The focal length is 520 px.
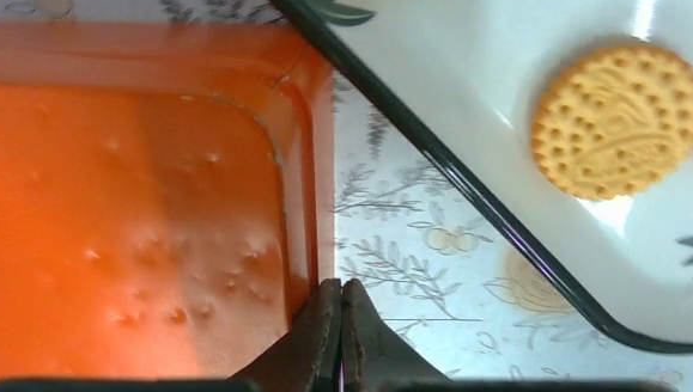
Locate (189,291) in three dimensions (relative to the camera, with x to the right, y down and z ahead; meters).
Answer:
(-0.038, 0.023, 0.126)

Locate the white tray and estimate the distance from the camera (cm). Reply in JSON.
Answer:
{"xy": [503, 17], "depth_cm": 15.3}

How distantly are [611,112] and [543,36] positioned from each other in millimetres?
30

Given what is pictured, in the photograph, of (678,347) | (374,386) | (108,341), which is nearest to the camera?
(374,386)

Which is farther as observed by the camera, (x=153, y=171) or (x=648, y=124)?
(x=648, y=124)

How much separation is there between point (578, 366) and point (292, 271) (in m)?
0.15

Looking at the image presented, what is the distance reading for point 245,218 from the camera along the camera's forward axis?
11.5 cm

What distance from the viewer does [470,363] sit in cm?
21.8

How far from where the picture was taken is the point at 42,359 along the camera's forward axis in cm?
14.1

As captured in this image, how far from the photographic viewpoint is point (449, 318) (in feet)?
0.68

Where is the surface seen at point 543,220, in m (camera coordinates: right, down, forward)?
(0.069, 0.009, 0.182)

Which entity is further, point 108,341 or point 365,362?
point 108,341

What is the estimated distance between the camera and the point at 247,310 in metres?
0.13

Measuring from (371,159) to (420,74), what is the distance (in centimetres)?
3.3

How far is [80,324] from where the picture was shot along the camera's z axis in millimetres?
134

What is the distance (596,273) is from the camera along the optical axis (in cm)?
18.9

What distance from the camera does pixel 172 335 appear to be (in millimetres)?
133

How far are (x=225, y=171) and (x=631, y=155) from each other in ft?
0.41
